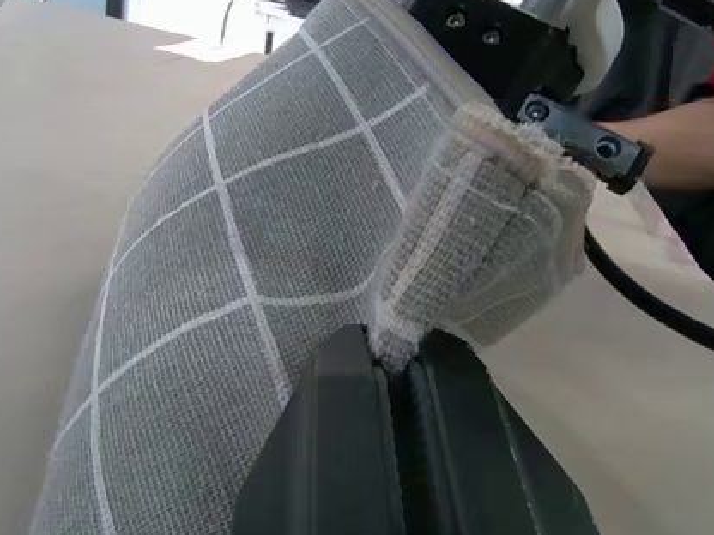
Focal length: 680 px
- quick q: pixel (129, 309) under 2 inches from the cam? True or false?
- False
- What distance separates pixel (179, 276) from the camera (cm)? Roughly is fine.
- About 12 centimeters
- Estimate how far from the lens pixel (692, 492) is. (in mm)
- About 184 millimeters
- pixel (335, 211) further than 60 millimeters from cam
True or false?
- True
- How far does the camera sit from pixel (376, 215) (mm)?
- About 124 millimeters
